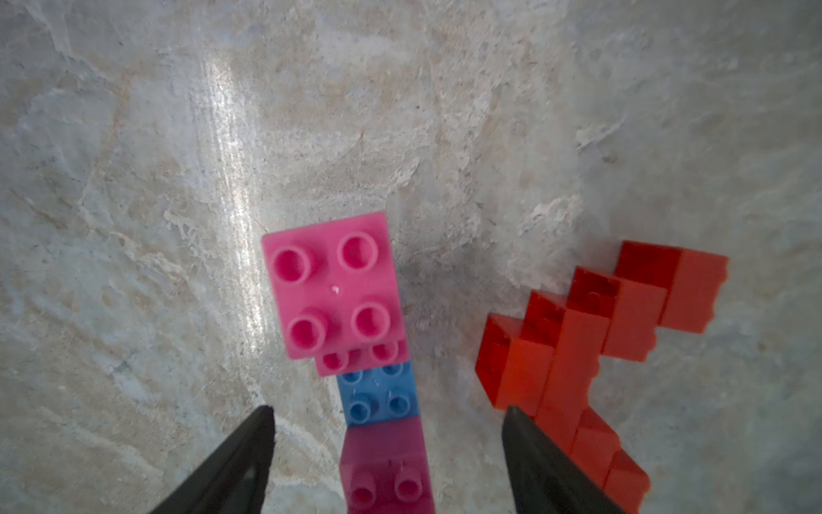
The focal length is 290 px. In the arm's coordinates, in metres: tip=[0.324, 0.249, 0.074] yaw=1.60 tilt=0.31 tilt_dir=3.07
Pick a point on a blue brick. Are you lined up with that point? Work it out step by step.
Blue brick: pixel (378, 393)
Going straight down, the gripper lands at: (394, 384)
Error right in the image ≈ -0.007 m
Error up in the image ≈ -0.005 m
Image right, in the arm's axes = (cos(yaw), sin(yaw)) = (cos(1.60), sin(1.60)) = (-0.029, 1.000)
Image up, in the arm's axes = (-sin(yaw), cos(yaw)) = (-1.000, -0.029)
Move = error right × image right + error up × image up = -0.007 × (-0.029, 1.000) + (-0.005) × (-1.000, -0.029) = (0.005, -0.007) m
Target = tip + move = (0.324, 0.249) + (0.005, -0.007) = (0.329, 0.242) m
Length of the move = √(0.005² + (-0.007)²) = 0.009 m
Lined up (within 0.02 m)? 0.009 < 0.02, so yes
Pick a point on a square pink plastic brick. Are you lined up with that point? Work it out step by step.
Square pink plastic brick: pixel (329, 263)
Going straight down, the gripper lands at: (394, 384)
Error right in the image ≈ -0.017 m
Error up in the image ≈ 0.053 m
Image right, in the arm's axes = (cos(yaw), sin(yaw)) = (cos(1.60), sin(1.60)) = (-0.029, 1.000)
Image up, in the arm's axes = (-sin(yaw), cos(yaw)) = (-1.000, -0.029)
Move = error right × image right + error up × image up = -0.017 × (-0.029, 1.000) + 0.053 × (-1.000, -0.029) = (-0.053, -0.019) m
Target = tip + move = (0.324, 0.249) + (-0.053, -0.019) = (0.271, 0.230) m
Length of the move = √((-0.053)² + (-0.019)²) = 0.056 m
Lined up (within 0.02 m)? 0.056 ≥ 0.02, so no
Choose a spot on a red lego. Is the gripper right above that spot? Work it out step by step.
Red lego: pixel (689, 272)
Going straight down, the gripper lands at: (394, 384)
Error right in the image ≈ 0.121 m
Error up in the image ≈ 0.041 m
Image right, in the arm's axes = (cos(yaw), sin(yaw)) = (cos(1.60), sin(1.60)) = (-0.029, 1.000)
Image up, in the arm's axes = (-sin(yaw), cos(yaw)) = (-1.000, -0.029)
Move = error right × image right + error up × image up = 0.121 × (-0.029, 1.000) + 0.041 × (-1.000, -0.029) = (-0.045, 0.120) m
Target = tip + move = (0.324, 0.249) + (-0.045, 0.120) = (0.279, 0.369) m
Length of the move = √((-0.045)² + 0.120²) = 0.128 m
Lined up (within 0.02 m)? 0.128 ≥ 0.02, so no
